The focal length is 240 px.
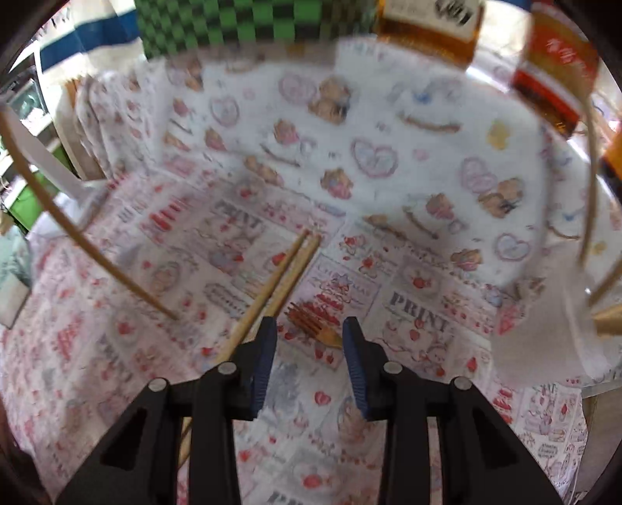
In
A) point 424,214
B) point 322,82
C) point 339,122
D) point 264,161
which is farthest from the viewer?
point 264,161

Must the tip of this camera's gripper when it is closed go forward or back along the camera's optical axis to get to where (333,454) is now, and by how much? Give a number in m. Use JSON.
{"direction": "back", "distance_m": 0.019}

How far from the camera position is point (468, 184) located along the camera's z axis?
12.5 cm

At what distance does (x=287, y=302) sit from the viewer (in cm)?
16.3

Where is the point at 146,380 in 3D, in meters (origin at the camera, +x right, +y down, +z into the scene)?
(-0.115, 0.083, 0.123)

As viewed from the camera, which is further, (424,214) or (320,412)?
(424,214)

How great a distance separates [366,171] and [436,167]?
0.052 metres

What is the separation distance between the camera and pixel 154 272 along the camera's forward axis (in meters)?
0.168

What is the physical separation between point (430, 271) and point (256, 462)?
192 mm

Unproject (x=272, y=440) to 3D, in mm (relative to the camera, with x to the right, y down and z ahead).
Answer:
(-22, 108, 113)

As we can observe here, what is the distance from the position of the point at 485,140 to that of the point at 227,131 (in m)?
0.205

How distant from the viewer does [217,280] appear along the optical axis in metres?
0.169

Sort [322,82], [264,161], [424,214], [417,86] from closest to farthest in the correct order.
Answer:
[417,86]
[322,82]
[424,214]
[264,161]

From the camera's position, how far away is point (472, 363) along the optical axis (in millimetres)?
140

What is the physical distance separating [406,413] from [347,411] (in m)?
0.085

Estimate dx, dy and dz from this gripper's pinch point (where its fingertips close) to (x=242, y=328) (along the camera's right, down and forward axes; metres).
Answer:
(-0.045, 0.007, 0.017)

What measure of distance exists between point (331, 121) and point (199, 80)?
0.420ft

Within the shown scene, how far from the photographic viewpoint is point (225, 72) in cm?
13.2

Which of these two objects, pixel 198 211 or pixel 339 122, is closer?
pixel 339 122

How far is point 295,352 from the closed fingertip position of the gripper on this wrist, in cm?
2.8

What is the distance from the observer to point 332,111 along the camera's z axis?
0.135m

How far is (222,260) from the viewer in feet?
0.582

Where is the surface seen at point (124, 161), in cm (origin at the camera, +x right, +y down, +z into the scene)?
(-33.3, -18.2, 30.4)

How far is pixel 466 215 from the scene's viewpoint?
0.471 ft

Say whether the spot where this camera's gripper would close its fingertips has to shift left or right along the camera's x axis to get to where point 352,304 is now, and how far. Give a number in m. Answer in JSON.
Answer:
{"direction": "right", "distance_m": 0.029}

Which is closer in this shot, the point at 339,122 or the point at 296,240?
the point at 339,122

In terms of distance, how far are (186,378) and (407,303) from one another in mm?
166
